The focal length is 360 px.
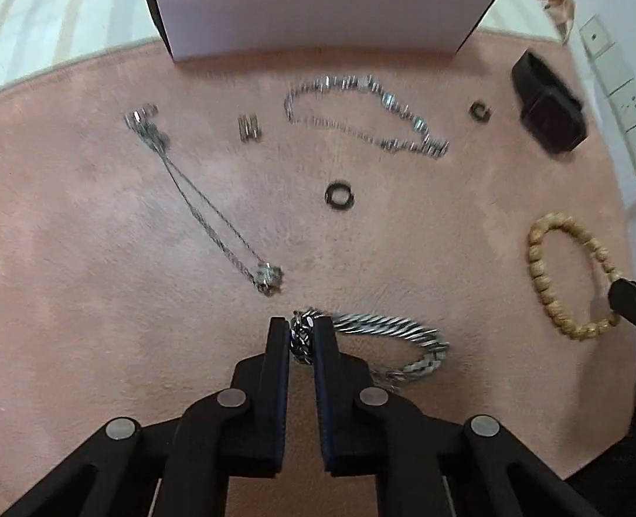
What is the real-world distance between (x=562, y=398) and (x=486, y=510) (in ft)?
0.594

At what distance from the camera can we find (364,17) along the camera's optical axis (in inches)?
6.28

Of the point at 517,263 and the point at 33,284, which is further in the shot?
the point at 517,263

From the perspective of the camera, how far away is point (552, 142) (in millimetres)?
189

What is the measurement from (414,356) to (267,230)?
0.092 m

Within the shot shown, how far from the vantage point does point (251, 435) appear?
68mm

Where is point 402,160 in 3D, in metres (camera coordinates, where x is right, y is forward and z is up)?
(0.045, 0.179, 0.050)

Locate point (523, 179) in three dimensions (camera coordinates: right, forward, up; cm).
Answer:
(12.6, 19.0, 4.6)

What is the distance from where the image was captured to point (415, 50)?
0.192 metres

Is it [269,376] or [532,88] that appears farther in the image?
[532,88]

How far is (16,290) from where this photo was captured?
5.46 inches

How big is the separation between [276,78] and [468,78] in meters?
0.123

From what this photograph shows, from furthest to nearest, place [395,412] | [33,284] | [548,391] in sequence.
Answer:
[548,391] → [33,284] → [395,412]

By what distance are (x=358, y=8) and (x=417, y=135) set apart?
2.98 inches

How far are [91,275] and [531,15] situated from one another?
1.264 ft

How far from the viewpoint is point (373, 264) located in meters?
0.168

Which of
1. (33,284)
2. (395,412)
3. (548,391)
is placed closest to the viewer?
(395,412)

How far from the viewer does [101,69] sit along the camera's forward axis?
0.163 meters

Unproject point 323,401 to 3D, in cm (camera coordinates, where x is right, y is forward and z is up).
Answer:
(0.2, 8.1, -3.4)

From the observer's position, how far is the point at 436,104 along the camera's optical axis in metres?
0.189

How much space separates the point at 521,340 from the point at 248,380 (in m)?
0.158

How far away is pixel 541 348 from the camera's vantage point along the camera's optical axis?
0.575 feet
